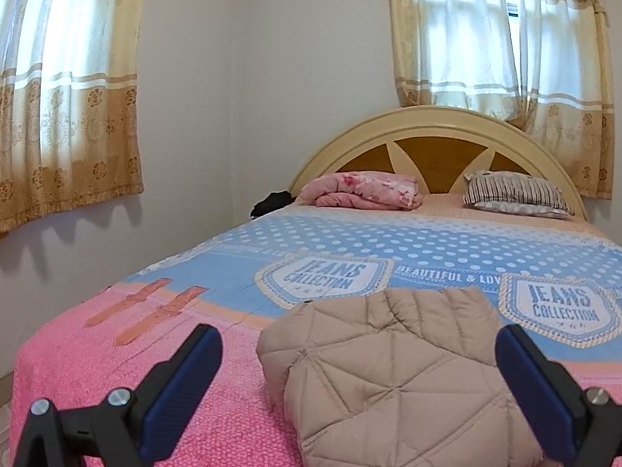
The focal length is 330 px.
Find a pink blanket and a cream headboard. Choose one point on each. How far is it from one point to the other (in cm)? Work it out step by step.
Pink blanket: pixel (357, 188), depth: about 154.1 cm
Cream headboard: pixel (434, 145), depth: about 190.1 cm
Difference in the image plane: about 56.8 cm
Depth difference = 190.1 - 154.1 = 36.0 cm
Total distance = sqrt(difference in the image plane^2 + depth difference^2) = sqrt(56.8^2 + 36.0^2) = 67.2 cm
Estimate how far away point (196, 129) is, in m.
1.871
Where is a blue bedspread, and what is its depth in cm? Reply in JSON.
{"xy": [590, 302], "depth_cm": 64.0}
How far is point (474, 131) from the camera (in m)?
1.814
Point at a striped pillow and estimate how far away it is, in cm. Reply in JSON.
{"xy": [485, 186], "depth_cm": 165.6}
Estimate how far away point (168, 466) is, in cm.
25.3
